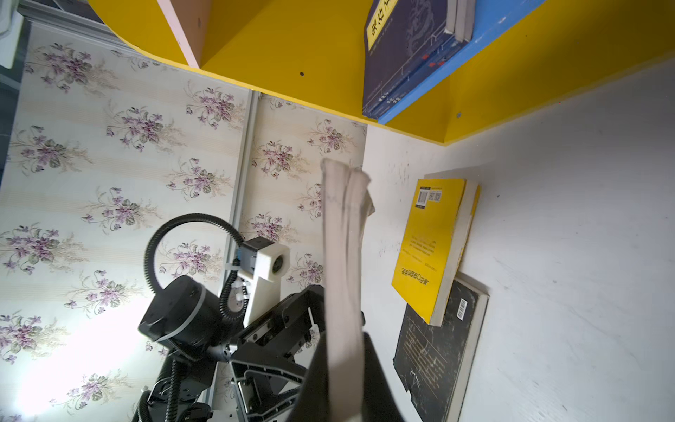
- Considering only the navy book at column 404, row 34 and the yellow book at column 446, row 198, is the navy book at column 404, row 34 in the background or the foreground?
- The foreground.
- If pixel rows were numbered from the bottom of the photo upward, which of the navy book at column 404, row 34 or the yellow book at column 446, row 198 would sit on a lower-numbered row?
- The yellow book.
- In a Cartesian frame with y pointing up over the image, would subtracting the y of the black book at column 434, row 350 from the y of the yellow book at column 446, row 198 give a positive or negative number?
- Positive.
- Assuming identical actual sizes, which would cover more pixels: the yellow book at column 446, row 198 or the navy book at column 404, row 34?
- The navy book.
